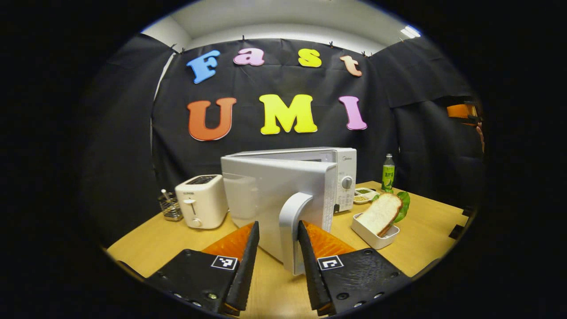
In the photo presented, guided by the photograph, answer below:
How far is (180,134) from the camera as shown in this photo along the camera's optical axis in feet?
2.205

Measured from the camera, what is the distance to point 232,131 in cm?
75.6

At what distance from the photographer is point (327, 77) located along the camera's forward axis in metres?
0.813

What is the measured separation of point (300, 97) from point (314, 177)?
842 millimetres

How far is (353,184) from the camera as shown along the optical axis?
0.400m

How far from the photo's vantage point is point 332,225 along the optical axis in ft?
1.189

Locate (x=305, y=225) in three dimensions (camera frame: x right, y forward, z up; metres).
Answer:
(0.023, 0.118, -0.068)

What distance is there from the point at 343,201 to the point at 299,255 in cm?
34.6

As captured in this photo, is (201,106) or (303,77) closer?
(201,106)

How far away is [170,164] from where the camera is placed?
26.29 inches

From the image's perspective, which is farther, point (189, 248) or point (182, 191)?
point (182, 191)

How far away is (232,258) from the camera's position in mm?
63

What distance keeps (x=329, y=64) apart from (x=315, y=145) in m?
0.778

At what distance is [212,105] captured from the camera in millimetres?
720

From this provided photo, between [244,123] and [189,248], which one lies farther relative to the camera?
[244,123]

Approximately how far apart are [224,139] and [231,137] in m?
0.046

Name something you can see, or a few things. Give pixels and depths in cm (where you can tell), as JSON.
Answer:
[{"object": "white toaster", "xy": [201, 199], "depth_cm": 33.2}, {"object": "wooden worktop", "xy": [425, 230]}, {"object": "green bottle", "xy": [387, 173], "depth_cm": 50.5}, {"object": "white tray", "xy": [372, 234], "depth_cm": 22.9}, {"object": "white microwave oven", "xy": [340, 177], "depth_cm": 38.8}, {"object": "small wire basket", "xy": [171, 208]}]

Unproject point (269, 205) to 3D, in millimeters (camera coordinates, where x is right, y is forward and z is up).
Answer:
(-15, 177, -66)
